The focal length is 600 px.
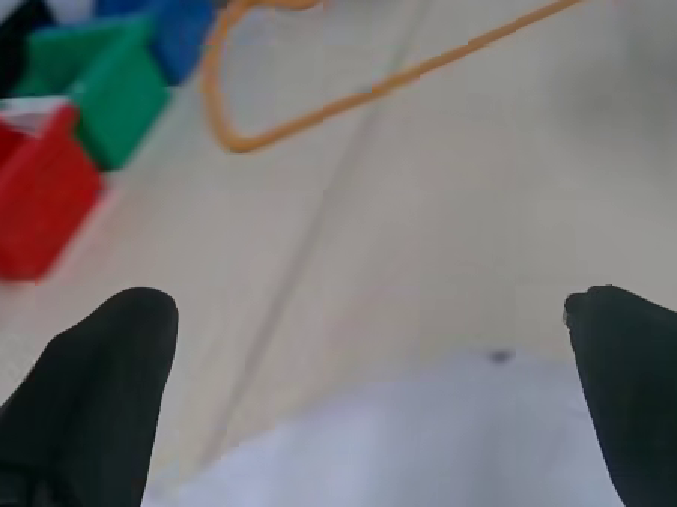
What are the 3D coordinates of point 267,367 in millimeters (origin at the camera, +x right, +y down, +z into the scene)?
(-38, 61, 313)

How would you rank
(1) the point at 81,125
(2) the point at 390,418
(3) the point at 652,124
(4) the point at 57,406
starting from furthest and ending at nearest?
(1) the point at 81,125, (3) the point at 652,124, (2) the point at 390,418, (4) the point at 57,406

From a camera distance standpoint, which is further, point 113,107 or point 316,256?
point 113,107

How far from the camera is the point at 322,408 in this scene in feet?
0.891

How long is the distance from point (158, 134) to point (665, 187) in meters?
0.411

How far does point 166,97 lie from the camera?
56.8 cm

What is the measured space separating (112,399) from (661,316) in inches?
2.92

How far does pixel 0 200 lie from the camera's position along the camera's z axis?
0.406 metres

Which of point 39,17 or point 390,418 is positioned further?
point 39,17

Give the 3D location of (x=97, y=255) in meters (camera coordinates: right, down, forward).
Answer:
(-0.182, 0.001, 0.443)

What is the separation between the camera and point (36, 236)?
1.425ft

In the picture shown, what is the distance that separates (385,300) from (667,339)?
0.241 metres

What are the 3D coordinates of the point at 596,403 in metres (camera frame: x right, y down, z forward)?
(0.040, 0.023, 0.092)

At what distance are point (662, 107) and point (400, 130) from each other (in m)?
0.162

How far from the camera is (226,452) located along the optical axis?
28.3cm

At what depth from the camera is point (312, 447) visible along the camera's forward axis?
0.256 metres

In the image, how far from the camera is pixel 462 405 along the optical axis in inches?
9.45

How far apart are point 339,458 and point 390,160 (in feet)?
0.714

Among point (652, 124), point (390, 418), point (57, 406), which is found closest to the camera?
point (57, 406)

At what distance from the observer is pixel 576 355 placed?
101 mm

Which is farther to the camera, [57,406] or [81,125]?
[81,125]

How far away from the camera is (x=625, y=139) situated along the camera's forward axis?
346 millimetres
